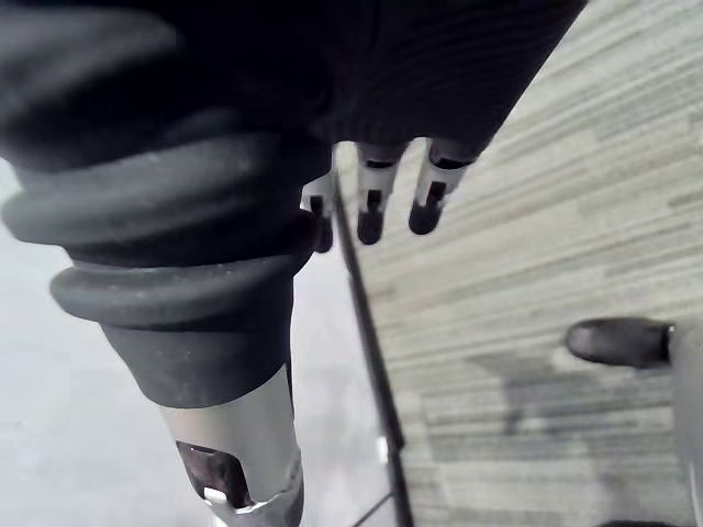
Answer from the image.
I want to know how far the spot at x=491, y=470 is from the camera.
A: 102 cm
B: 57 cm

B

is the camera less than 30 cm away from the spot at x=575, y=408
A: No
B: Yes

A

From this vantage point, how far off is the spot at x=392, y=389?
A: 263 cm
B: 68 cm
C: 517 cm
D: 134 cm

B

